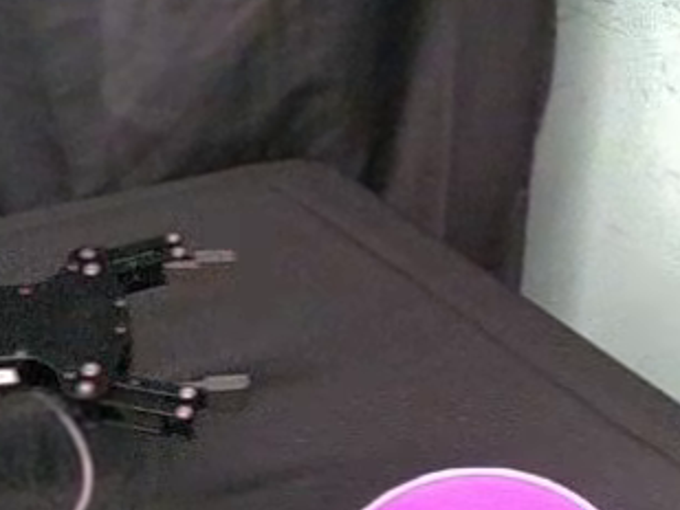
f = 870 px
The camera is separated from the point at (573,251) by 100.7 centimetres.
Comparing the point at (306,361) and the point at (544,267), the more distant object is the point at (544,267).
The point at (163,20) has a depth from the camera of 79.6 centimetres.
